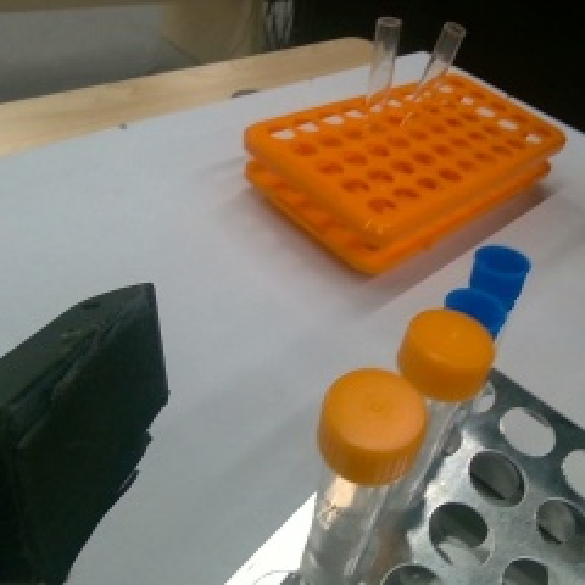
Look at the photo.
required jaw opening for the orange screw cap near (x=374, y=420) (centimetres) = 1.9
required jaw opening for the blue cap near (x=503, y=262) (centimetres) = 1.5
front-most of the blue cap near (x=503, y=262), the orange screw cap near (x=374, y=420) = orange screw cap
